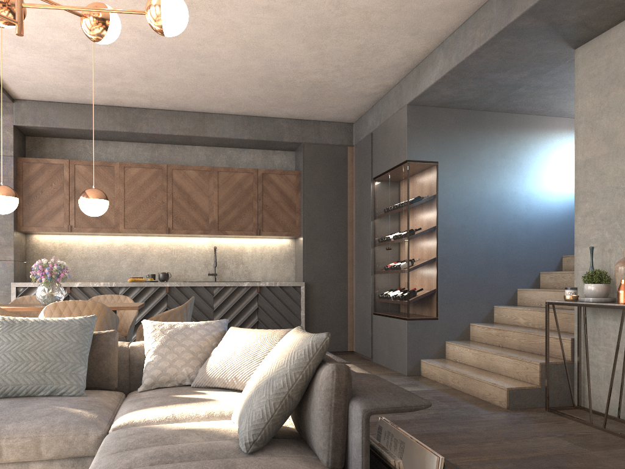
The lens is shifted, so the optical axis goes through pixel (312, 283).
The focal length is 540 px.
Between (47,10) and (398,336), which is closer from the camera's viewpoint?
(47,10)

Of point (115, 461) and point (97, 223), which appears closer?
point (115, 461)

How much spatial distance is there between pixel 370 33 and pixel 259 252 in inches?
137

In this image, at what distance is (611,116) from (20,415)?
4101mm

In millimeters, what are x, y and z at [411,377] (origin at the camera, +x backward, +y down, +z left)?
(-5393, 938, -986)

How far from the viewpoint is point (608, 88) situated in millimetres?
3848

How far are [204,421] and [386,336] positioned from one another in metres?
3.81

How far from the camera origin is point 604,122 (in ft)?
12.7

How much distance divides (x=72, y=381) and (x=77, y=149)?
4.90 m

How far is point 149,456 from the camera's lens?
1811mm

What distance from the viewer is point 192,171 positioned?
22.2ft

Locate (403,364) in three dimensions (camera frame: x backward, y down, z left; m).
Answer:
(-5.56, 0.83, -0.94)

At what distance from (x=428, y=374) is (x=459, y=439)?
208cm

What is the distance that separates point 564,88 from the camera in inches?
198

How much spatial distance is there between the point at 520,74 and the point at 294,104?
265cm

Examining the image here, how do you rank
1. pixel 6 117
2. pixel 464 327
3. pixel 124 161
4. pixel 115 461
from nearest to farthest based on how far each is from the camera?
1. pixel 115 461
2. pixel 464 327
3. pixel 6 117
4. pixel 124 161

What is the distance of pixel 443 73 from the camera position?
4.70 meters

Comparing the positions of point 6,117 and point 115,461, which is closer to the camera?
point 115,461

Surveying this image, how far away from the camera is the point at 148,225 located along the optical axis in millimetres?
6658

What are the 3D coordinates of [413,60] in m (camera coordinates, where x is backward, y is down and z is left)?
(-5.10, -2.12, -0.96)

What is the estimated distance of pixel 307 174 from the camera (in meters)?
6.96

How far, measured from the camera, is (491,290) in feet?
18.7

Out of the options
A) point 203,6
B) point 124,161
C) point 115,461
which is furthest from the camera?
point 124,161
